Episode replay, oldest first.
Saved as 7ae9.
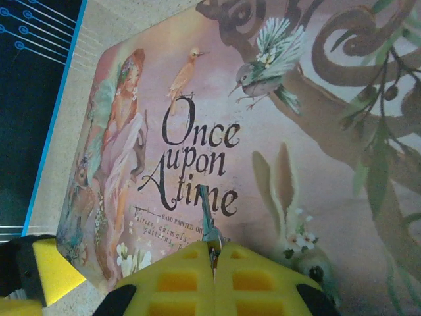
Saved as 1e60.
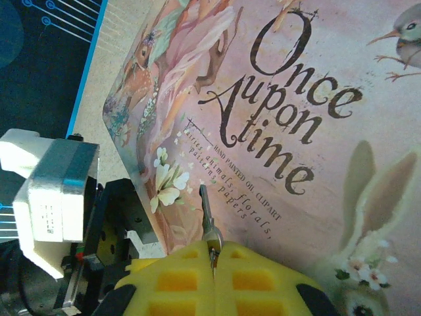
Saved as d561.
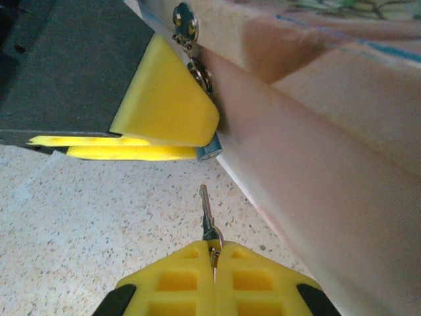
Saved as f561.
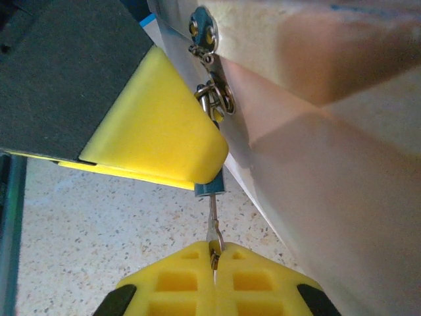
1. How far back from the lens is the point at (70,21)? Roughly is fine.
62mm.
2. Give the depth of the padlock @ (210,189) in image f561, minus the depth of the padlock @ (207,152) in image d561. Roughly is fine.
-22mm.
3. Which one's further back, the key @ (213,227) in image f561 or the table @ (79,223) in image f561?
The table.
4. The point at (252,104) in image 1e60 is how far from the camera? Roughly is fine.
107mm.
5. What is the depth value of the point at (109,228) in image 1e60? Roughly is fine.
173mm.
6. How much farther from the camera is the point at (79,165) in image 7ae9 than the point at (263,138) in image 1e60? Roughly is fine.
114mm.
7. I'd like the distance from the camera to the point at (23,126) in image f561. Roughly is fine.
60mm.
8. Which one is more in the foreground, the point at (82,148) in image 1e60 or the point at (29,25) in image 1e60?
The point at (82,148) in image 1e60.
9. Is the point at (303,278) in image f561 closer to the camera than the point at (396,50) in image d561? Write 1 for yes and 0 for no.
0
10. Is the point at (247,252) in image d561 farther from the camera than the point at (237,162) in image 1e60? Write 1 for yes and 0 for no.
0
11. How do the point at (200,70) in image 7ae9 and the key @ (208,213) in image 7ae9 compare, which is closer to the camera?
The key @ (208,213) in image 7ae9.
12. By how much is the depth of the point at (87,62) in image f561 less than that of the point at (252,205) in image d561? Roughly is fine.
125mm.
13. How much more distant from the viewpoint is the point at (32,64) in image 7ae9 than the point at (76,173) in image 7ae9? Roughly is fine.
398mm.
